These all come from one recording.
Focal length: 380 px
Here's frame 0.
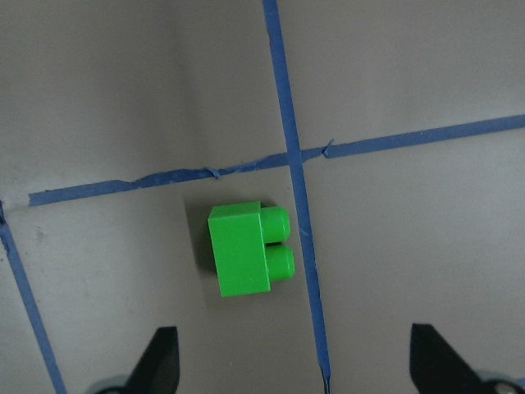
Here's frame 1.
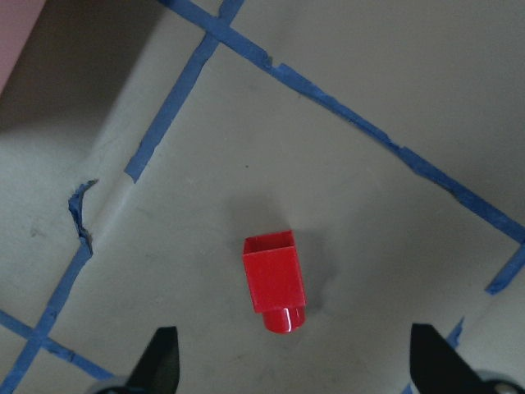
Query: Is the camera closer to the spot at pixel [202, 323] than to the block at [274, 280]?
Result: no
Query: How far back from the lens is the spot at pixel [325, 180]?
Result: about 236 mm
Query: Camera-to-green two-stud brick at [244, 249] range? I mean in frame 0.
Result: about 274 mm
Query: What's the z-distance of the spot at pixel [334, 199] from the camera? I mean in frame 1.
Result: about 239 mm
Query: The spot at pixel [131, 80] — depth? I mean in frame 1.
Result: about 227 mm
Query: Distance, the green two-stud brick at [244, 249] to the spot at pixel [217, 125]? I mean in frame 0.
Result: about 94 mm
